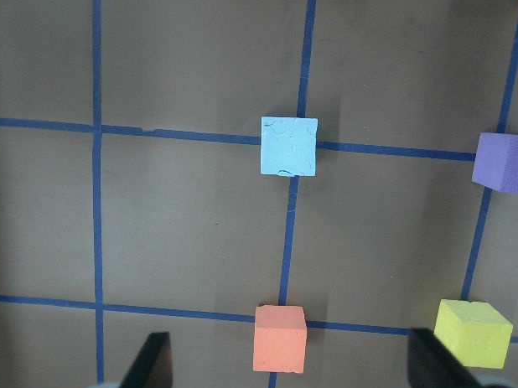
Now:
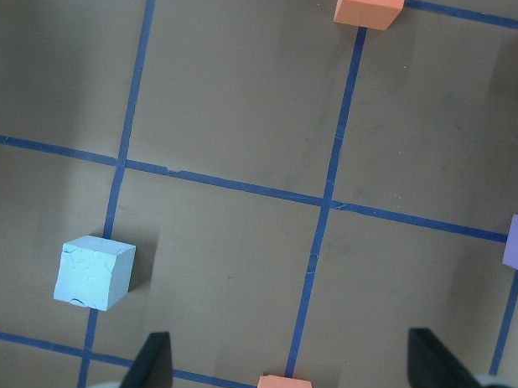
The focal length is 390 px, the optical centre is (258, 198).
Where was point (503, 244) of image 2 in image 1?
[471, 162]
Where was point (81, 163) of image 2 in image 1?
[60, 134]
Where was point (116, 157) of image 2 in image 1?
[91, 123]
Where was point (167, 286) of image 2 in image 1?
[160, 238]
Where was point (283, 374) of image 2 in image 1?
[277, 302]
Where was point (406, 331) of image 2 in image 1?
[384, 253]
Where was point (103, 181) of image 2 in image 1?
[84, 148]
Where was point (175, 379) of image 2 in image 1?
[181, 318]
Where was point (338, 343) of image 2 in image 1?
[323, 270]
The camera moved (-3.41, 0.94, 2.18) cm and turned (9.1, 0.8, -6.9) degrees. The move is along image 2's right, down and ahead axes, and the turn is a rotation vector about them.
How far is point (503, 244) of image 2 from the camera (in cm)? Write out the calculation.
Same point in image 1: (471, 162)
Lens distortion: small
Corrected for the turn = (471, 162) rotated by (-9.1, -0.8, 6.9) degrees = (464, 249)
Parallax in x = 464 - 503 = -39 px
Pixels from centre = 464 - 258 = 206 px
Depth = (focal length * move right - pixels from centre * move ahead) / parallax = (390 * (-3.41) - 206 * 2.18) / (-39) = (-1329.9 - 449.08) / (-39) = -1778.98 / (-39) = 45.6 cm
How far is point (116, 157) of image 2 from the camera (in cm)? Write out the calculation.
Same point in image 1: (91, 123)
Lens distortion: small
Corrected for the turn = (91, 123) rotated by (-9.1, -0.8, 6.9) degrees = (95, 166)
Parallax in x = 95 - 116 = -21 px
Pixels from centre = 95 - 258 = -163 px
Depth = (focal length * move right - pixels from centre * move ahead) / parallax = (390 * (-3.41) - (-163) * 2.18) / (-21) = (-1329.9 - (-355.34)) / (-21) = -974.56 / (-21) = 46.4 cm
